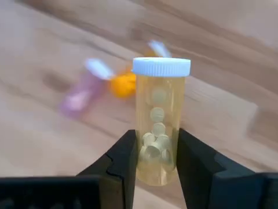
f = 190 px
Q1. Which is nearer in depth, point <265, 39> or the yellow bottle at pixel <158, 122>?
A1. Going with the yellow bottle at pixel <158, 122>.

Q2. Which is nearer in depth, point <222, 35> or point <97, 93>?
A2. Going with point <222, 35>.

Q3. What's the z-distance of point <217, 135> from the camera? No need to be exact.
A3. Looks like 19 centimeters.

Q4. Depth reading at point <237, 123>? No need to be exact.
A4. 18 centimeters.

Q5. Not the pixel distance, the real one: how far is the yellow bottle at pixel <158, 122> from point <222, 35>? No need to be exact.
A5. Roughly 14 centimeters.

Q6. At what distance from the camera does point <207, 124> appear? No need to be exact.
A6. Around 19 centimeters.

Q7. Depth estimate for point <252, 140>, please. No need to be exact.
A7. Approximately 18 centimeters.

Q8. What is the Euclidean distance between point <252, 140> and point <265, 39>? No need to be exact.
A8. Approximately 10 centimeters.

